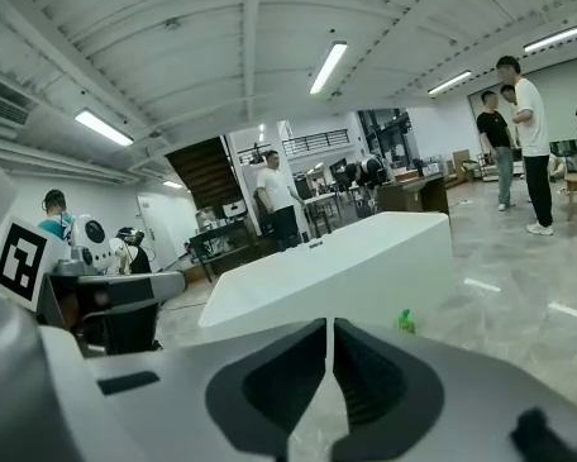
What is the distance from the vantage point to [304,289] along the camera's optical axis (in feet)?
2.617

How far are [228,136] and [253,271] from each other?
12.422ft

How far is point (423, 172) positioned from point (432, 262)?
60.45 inches

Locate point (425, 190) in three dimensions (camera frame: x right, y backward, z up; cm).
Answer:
(185.9, -215.3, 56.2)

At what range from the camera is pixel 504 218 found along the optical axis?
58.30 inches

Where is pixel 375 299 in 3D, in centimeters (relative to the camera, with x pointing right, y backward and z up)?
(42.2, -86.1, -34.9)

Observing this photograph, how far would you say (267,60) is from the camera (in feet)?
7.227

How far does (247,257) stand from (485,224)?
13.434ft

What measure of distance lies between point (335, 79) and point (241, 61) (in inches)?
75.77

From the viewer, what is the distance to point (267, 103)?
138.51 inches

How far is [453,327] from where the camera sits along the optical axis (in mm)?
771

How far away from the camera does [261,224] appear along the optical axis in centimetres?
411.3

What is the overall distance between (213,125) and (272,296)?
3.971m

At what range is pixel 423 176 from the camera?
1.841 meters

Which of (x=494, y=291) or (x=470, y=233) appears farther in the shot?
(x=470, y=233)

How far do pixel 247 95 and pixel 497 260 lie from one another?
388.1 cm

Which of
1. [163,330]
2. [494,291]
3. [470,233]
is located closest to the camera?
[494,291]

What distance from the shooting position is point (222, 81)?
245.4cm

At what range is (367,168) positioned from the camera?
2.433m

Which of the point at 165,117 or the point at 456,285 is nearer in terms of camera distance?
the point at 456,285

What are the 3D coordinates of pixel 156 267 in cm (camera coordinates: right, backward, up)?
(-346.3, -465.4, -94.3)

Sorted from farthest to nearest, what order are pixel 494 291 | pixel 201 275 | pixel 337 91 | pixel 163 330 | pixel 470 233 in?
pixel 201 275 > pixel 337 91 > pixel 163 330 > pixel 470 233 > pixel 494 291

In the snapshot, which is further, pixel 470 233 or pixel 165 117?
pixel 165 117
